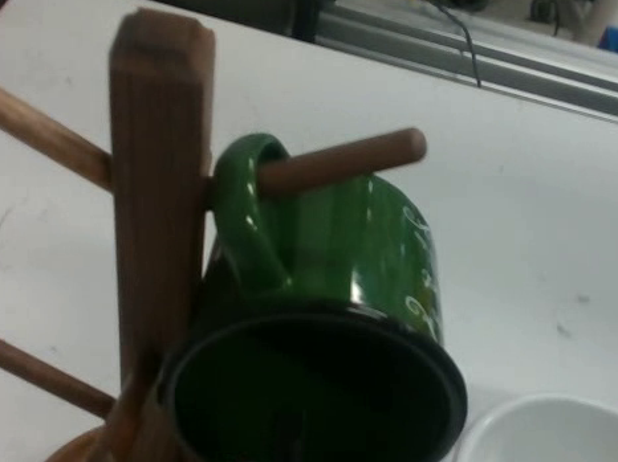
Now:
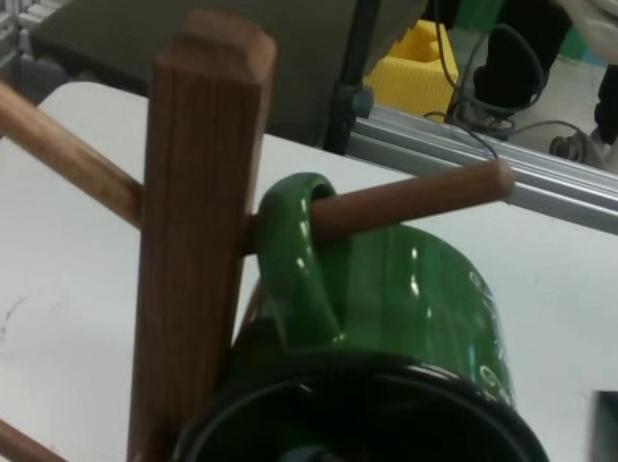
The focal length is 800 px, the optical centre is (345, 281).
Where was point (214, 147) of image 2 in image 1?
[168, 133]
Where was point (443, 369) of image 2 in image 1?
[373, 309]
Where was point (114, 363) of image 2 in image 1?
[103, 267]
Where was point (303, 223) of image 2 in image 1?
[250, 184]
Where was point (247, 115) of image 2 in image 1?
[194, 106]
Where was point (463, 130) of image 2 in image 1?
[433, 5]
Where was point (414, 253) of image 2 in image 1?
[356, 197]
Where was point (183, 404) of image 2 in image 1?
[164, 332]
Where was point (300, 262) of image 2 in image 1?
[249, 220]
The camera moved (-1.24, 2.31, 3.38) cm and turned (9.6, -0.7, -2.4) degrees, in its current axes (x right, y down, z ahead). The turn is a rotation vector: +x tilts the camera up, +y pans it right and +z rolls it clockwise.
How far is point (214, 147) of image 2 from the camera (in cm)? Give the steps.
Match in image 1: (168, 133)
Lens distortion: small
With the camera's turn undone = (168, 133) rotated by (-9.6, 0.7, 2.4) degrees = (185, 262)
Parallax in y = 262 - 147 = 115 px
Pixels from centre = 262 - 281 = -19 px
Depth = (focal length * move down - pixels from centre * move ahead) / parallax = (800 * 2.31 - (-19) * 3.38) / 115 = (1848 - (-64.22)) / 115 = 1912.22 / 115 = 16.6 cm
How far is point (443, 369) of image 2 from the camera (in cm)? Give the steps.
Match in image 1: (373, 309)
Lens distortion: small
With the camera's turn undone = (373, 309) rotated by (-9.6, 0.7, 2.4) degrees = (379, 447)
Parallax in y = 447 - 369 = 78 px
Pixels from centre = 447 - 281 = 166 px
Depth = (focal length * move down - pixels from centre * move ahead) / parallax = (800 * 2.31 - 166 * 3.38) / 78 = (1848 - 561.08) / 78 = 1286.92 / 78 = 16.5 cm
